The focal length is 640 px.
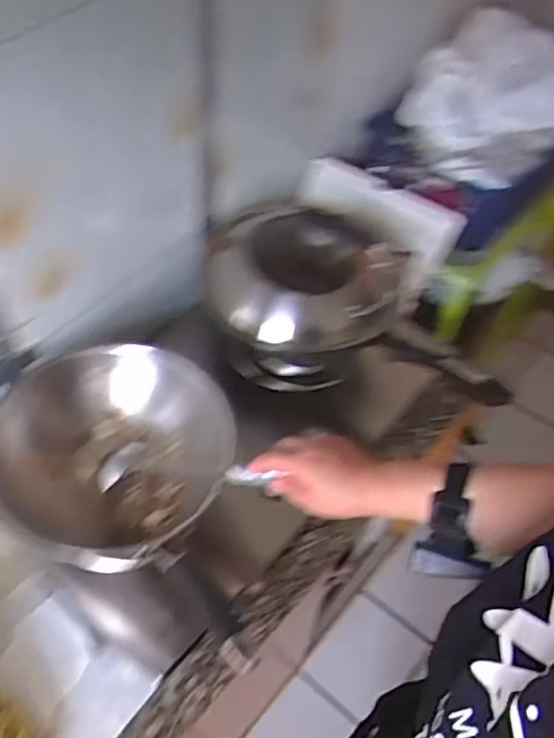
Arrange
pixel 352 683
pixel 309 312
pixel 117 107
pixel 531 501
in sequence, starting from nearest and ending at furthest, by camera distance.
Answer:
pixel 531 501 < pixel 117 107 < pixel 309 312 < pixel 352 683

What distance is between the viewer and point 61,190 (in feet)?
2.494

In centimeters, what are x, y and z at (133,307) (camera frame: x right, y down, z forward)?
(-21.3, -8.8, 94.3)

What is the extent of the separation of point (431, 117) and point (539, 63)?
0.199 m

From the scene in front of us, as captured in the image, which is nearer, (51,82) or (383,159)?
(51,82)

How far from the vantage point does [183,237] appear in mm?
951

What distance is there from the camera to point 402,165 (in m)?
1.073

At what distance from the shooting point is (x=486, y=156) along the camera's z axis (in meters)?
1.006

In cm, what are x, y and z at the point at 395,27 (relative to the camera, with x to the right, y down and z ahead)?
(17.6, -52.2, 108.7)

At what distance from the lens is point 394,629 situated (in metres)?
1.322

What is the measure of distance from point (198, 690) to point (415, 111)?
2.930 feet

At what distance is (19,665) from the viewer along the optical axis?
720 mm

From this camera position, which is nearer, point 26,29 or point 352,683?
point 26,29

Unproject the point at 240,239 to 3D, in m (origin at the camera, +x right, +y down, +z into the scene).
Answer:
(-0.055, -0.180, 0.940)

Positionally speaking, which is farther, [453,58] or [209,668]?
[453,58]

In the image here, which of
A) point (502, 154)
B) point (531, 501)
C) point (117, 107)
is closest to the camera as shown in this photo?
point (531, 501)

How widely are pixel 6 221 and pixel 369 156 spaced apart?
619 mm

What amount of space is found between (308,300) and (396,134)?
367 mm

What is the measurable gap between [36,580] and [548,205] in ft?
3.285

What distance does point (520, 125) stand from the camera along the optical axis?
109.3cm

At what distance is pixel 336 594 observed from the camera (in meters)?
1.337

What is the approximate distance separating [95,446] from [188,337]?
0.292 m

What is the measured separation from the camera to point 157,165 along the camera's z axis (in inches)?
33.06
